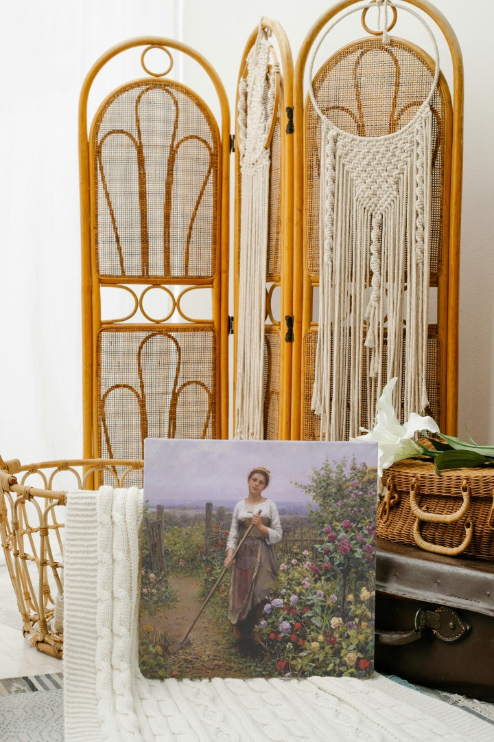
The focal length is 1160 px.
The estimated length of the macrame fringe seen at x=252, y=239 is 0.97 m.
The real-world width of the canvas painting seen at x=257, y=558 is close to 0.44 m.
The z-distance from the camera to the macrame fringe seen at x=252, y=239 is 2.77 m.
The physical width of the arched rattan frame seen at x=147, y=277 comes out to 0.36 m.
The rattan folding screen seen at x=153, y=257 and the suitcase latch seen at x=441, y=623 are 1.23 m apart.
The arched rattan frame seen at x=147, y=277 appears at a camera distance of 2.85 m.
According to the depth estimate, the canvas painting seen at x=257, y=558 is 2.01 m from the camera.
